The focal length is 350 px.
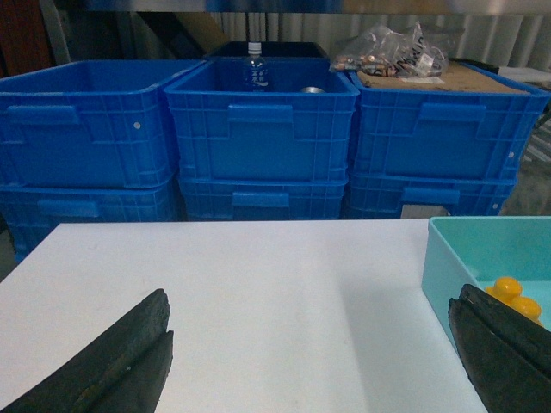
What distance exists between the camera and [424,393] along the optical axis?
335mm

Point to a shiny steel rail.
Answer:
(259, 4)

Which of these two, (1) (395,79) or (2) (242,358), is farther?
(1) (395,79)

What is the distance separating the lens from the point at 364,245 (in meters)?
0.549

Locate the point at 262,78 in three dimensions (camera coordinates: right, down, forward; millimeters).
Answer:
(-54, -334, 845)

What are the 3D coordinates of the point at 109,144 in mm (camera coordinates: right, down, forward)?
(-276, -113, 550)

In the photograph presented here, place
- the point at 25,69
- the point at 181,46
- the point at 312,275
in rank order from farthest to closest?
the point at 181,46, the point at 25,69, the point at 312,275

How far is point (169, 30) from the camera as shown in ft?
4.143

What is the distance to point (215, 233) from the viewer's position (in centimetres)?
57.6

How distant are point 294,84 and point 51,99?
0.579 m

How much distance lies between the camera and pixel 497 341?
8.1 centimetres

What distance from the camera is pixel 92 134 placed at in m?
0.542

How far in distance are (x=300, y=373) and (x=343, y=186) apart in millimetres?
366

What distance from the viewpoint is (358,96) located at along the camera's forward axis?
0.602 meters

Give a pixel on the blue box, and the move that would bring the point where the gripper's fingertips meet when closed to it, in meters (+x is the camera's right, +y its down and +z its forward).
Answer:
[448, 249], offset (0.167, 0.014, 0.274)

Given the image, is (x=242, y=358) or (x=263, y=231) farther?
(x=263, y=231)

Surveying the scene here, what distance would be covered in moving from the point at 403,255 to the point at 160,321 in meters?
0.484

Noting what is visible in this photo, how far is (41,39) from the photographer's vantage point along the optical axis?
2.719 ft

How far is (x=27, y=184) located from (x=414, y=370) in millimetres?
657
